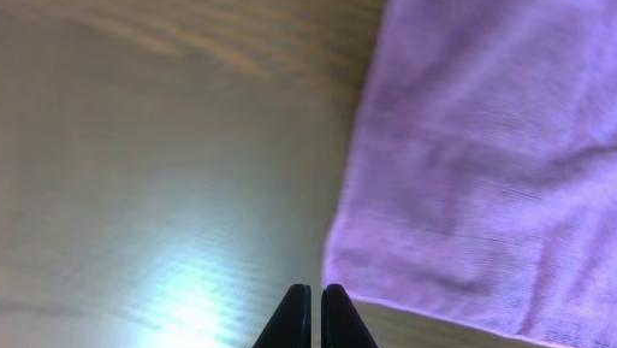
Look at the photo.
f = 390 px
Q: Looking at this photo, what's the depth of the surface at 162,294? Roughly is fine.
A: 26 centimeters
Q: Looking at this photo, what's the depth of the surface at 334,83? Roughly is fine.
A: 26 centimeters
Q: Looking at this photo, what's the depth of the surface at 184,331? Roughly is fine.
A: 27 centimeters
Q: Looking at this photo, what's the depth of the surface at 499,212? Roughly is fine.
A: 27 centimeters
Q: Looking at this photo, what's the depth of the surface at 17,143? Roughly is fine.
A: 25 centimeters
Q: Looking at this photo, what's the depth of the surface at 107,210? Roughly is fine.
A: 26 centimeters
